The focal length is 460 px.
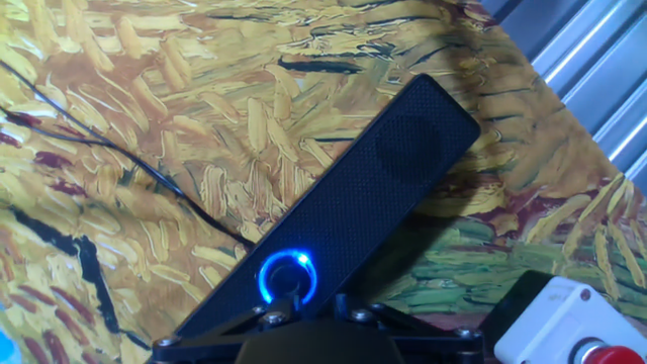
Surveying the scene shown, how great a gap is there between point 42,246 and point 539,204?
36.3cm

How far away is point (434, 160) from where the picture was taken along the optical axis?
291 mm

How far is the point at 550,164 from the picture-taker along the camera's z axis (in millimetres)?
352

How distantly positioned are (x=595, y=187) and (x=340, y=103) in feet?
0.682

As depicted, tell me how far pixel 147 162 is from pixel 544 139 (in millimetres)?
298

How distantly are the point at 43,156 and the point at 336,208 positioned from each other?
210 millimetres

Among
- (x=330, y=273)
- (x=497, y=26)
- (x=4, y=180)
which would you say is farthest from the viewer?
(x=497, y=26)

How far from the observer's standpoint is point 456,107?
0.292m

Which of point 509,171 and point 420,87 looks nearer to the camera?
point 420,87

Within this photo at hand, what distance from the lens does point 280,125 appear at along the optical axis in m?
0.336

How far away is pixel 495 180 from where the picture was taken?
34.6cm

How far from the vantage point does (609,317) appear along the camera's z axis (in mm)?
281

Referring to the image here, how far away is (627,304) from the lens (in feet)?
1.156

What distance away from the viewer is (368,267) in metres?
0.333

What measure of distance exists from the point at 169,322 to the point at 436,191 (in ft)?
0.707

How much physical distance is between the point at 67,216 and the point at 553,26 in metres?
0.389

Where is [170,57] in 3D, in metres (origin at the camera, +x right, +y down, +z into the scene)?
(-0.114, -0.087, 0.333)

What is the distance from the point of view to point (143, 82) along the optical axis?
331 mm

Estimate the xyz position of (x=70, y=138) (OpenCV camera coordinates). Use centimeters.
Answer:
(-17.8, -2.7, 31.9)

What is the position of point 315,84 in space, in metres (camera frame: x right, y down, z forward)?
(-0.008, -0.069, 0.340)

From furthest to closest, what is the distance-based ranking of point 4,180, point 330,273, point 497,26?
point 497,26
point 4,180
point 330,273

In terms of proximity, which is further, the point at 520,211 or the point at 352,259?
the point at 520,211
